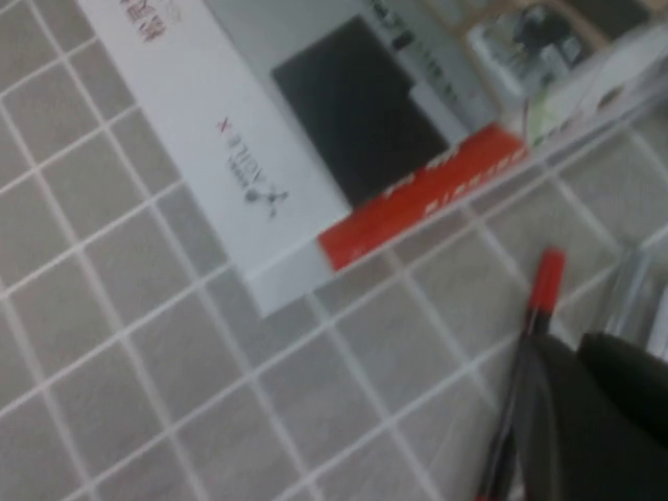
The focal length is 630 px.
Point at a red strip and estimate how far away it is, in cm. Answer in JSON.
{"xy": [418, 204], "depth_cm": 27.0}
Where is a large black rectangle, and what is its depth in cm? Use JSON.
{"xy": [350, 110], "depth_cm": 28.2}
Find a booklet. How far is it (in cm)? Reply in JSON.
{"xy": [210, 116], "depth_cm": 29.1}
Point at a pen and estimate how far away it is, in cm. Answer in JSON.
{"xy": [547, 280], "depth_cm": 26.8}
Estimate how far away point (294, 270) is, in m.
0.275
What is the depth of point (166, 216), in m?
0.302
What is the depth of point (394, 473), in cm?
25.5
